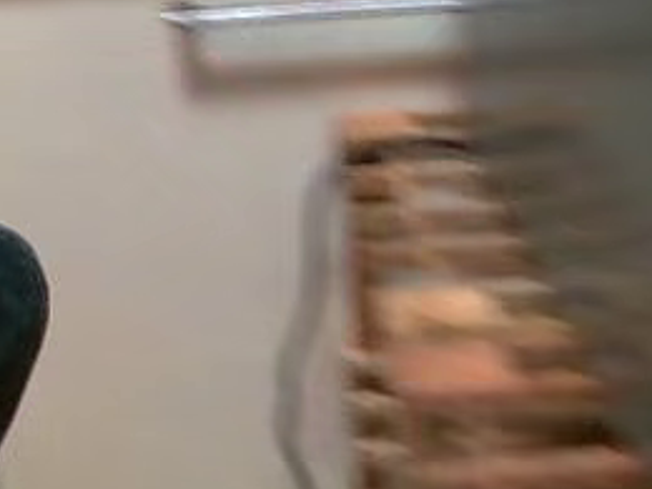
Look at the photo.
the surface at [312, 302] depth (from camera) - 73.8 cm
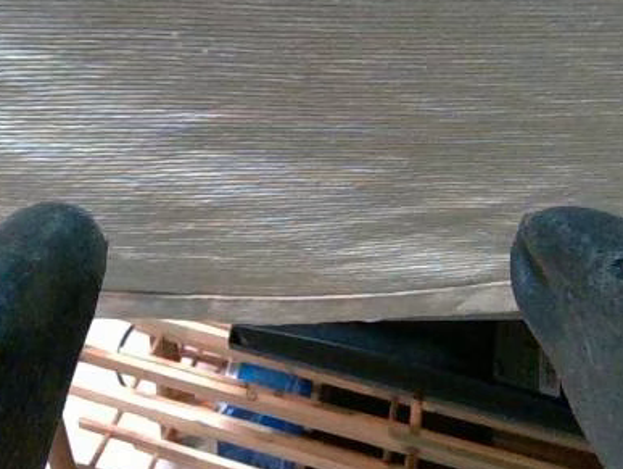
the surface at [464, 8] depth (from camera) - 16.4 cm
